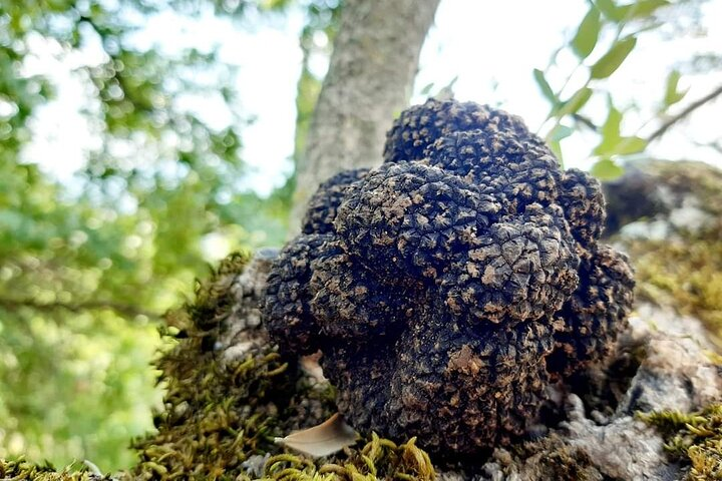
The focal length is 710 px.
Q1. Would you mind estimating how wide the black truffle at x=451, y=281 is (centimetres)? Format: JSON
A1. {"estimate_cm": 6.2}

Q2. Tell me the distance from the viewpoint to the black truffle at x=451, y=281. [centimetres] Format: JSON
A2. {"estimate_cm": 12.5}

Q3. Range to the small dead leaf at x=321, y=438 (centimetres)? Format: JSON
A3. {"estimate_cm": 13.6}

